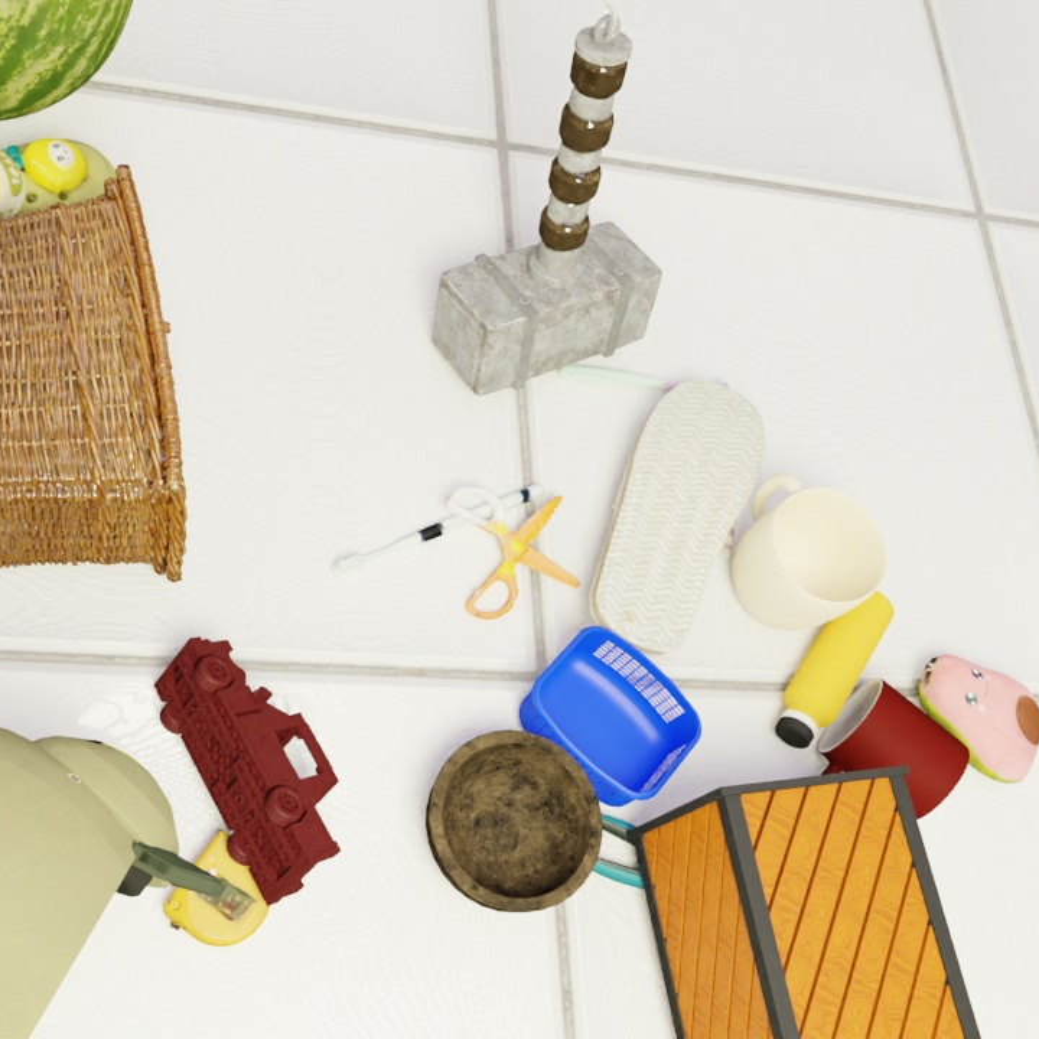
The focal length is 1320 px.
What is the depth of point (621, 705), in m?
0.926
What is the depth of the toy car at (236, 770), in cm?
86.5
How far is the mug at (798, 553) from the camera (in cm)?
103.2
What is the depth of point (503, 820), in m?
0.877
